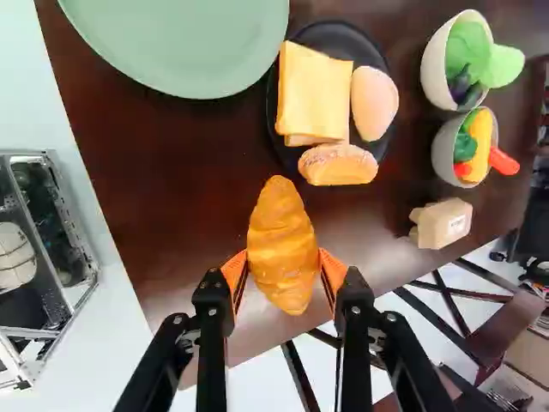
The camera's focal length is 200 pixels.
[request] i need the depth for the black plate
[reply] 30.3 cm or so.
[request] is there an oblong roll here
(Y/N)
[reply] Y
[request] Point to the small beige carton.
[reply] [445, 225]
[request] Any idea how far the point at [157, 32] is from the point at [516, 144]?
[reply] Somewhere around 93.5 cm.
